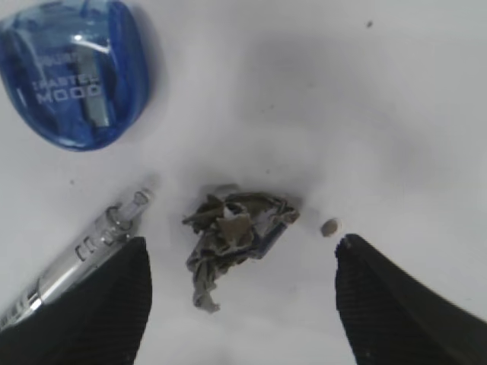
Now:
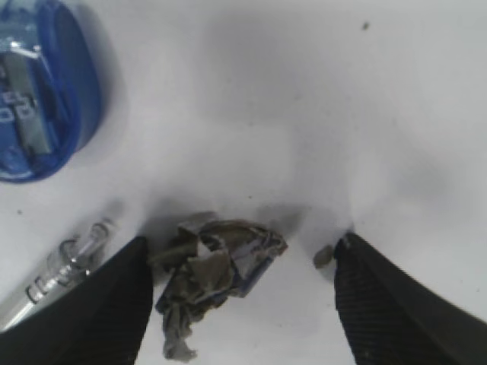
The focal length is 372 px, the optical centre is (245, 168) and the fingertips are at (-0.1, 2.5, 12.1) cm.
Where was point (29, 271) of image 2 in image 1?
[79, 231]
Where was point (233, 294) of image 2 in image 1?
[252, 256]
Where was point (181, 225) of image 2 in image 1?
[210, 193]
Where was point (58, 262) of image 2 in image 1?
[105, 224]
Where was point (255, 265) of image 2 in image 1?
[272, 227]
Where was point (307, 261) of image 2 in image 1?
[316, 230]
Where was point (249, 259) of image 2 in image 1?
[266, 224]
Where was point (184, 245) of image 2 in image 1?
[212, 209]
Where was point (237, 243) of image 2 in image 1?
[256, 211]
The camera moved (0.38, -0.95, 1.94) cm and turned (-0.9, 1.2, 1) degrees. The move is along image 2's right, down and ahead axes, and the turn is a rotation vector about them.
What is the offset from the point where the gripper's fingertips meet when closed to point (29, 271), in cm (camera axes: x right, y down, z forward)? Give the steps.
In image 1: (79, 231)
Lens distortion: small
Corrected for the turn = (79, 231) rotated by (0.9, -1.2, -1) degrees = (71, 229)
Parallax in x = 71 - 29 = 42 px
Pixels from centre = 71 - 245 = -174 px
Depth = (focal length * move right - pixels from centre * move ahead) / parallax = (372 * 0.38 - (-174) * 1.94) / 42 = (141.36 - (-337.56)) / 42 = 478.92 / 42 = 11.4 cm
Right of the camera = (x - centre x) * depth / focal length = (29 - 245) * 11.4 / 372 = -6.6 cm
Down from the camera = (y - centre y) * depth / focal length = (271 - 168) * 11.4 / 372 = 3.2 cm
From the fingertips = (right, down, depth) - fingertips = (-6.6, 3.2, 11.4) - (-0.1, 2.5, 12.1) = (-6.5, 0.7, -0.7) cm
Would closing now pinch that exact spot? no
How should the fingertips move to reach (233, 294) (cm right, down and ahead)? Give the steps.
In image 1: (252, 256)
Lens distortion: small
Corrected for the turn = (252, 256) rotated by (0.9, -1.2, -1) degrees = (246, 250)
Parallax in y = 250 - 294 = -44 px
Pixels from centre = 250 - 168 = 82 px
Depth = (focal length * move down - pixels from centre * move ahead) / parallax = (372 * (-0.95) - 82 * 1.94) / (-44) = (-353.4 - 159.08) / (-44) = -512.48 / (-44) = 11.6 cm
Right of the camera = (x - centre x) * depth / focal length = (233 - 245) * 11.6 / 372 = -0.4 cm
Down from the camera = (y - centre y) * depth / focal length = (294 - 168) * 11.6 / 372 = 3.9 cm
From the fingertips = (right, down, depth) - fingertips = (-0.4, 3.9, 11.6) - (-0.1, 2.5, 12.1) = (-0.3, 1.4, -0.5) cm
Would closing now pinch that exact spot? maybe
